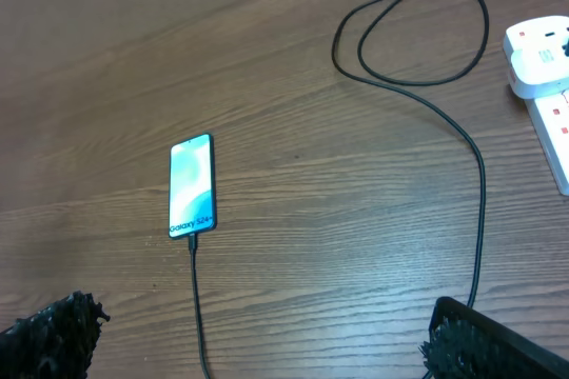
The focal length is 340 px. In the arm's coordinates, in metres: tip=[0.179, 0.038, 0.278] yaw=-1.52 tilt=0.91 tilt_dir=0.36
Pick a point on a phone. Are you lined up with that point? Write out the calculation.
Phone: at (191, 161)
Where the gripper would land, going straight down: (372, 335)
Error right in the image ≈ -0.240 m
Error up in the image ≈ 0.243 m
Image right, in the arm's axes = (cos(yaw), sin(yaw)) = (cos(-1.52), sin(-1.52)) = (0.051, -0.999)
Image up, in the arm's axes = (-sin(yaw), cos(yaw)) = (0.999, 0.051)
Move = error right · image right + error up · image up = -0.240 · (0.051, -0.999) + 0.243 · (0.999, 0.051) = (0.231, 0.252) m
Goal = tip + move = (0.179, 0.038) + (0.231, 0.252) = (0.410, 0.290) m
Length of the move = √(0.231² + 0.252²) = 0.342 m
Lined up (within 0.02 m)? 0.342 ≥ 0.02, so no
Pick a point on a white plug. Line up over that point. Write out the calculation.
White plug: at (545, 73)
Where the gripper would land, going straight down: (372, 335)
Error right in the image ≈ 0.191 m
Error up in the image ≈ 0.230 m
Image right, in the arm's axes = (cos(yaw), sin(yaw)) = (cos(-1.52), sin(-1.52)) = (0.051, -0.999)
Image up, in the arm's axes = (-sin(yaw), cos(yaw)) = (0.999, 0.051)
Move = error right · image right + error up · image up = 0.191 · (0.051, -0.999) + 0.230 · (0.999, 0.051) = (0.240, -0.179) m
Goal = tip + move = (0.179, 0.038) + (0.240, -0.179) = (0.419, -0.141) m
Length of the move = √(0.240² + (-0.179)²) = 0.299 m
Lined up already (within 0.02 m)? 0.299 ≥ 0.02, so no
